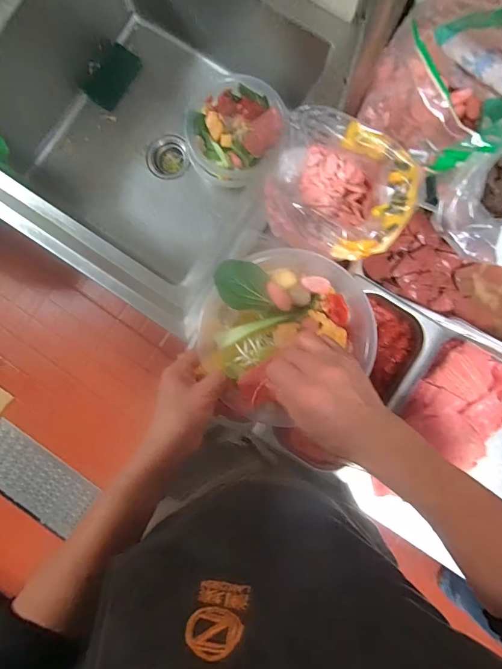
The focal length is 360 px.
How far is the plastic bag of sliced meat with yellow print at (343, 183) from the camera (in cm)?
52.4
